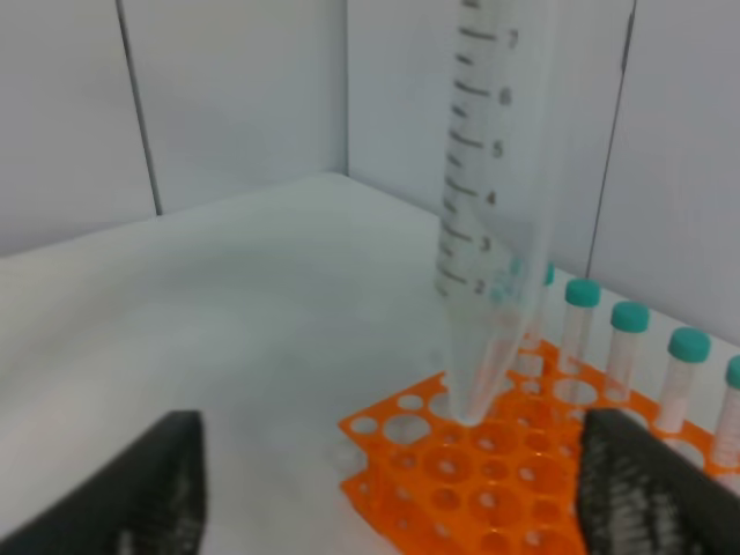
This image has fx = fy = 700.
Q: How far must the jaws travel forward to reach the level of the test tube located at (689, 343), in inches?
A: 11.4 in
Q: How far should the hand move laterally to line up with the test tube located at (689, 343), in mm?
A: 205 mm right
